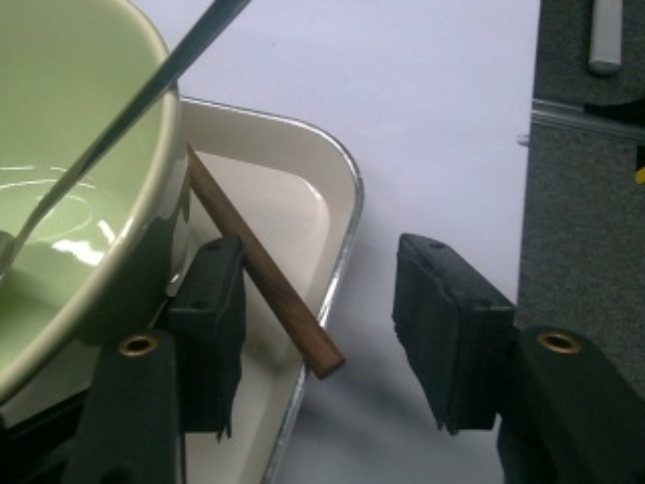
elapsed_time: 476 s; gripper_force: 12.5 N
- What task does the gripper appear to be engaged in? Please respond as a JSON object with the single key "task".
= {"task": "reaching toward a wooden stick-like object resting on a tray"}
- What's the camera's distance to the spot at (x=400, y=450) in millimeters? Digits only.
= 107
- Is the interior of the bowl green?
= Yes, it is light green.
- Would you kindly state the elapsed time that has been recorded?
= The recorded elapsed time is 476 s.
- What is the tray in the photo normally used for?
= A tray is normally used for holding or carrying items such as food and dishes.
